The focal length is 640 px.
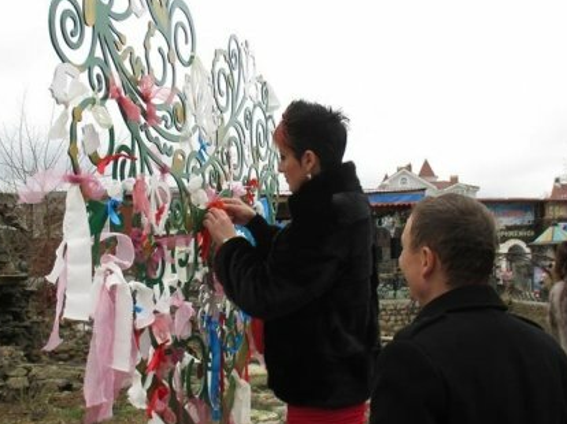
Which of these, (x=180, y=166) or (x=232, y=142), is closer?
(x=180, y=166)

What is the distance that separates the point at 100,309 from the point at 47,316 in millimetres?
8300

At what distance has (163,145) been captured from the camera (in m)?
2.01

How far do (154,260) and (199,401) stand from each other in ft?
1.82

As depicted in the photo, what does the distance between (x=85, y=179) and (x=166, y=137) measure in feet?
1.46

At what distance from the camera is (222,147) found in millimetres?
2485

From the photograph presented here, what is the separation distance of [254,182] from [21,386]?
4627mm

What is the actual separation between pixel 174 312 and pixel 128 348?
0.36 meters

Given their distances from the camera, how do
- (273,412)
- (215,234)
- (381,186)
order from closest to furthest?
(215,234), (273,412), (381,186)

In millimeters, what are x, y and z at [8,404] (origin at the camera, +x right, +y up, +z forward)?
(-2635, -1846, 6025)

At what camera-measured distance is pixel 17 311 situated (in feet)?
30.2

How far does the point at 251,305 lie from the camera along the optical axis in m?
1.76

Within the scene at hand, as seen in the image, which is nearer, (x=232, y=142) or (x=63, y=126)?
(x=63, y=126)

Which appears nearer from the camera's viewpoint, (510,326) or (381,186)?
(510,326)

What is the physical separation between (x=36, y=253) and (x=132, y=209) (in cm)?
980

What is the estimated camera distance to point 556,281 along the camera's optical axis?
11.4 feet

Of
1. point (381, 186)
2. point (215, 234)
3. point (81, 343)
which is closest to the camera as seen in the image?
point (215, 234)

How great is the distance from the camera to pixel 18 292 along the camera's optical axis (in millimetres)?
9125

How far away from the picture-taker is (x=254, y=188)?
9.20ft

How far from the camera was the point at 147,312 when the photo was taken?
181cm

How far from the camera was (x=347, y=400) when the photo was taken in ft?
6.25

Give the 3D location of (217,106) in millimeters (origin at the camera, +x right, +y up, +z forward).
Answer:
(-260, 414, 2500)

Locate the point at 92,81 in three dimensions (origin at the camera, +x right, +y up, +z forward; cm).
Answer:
(-50, 34, 167)
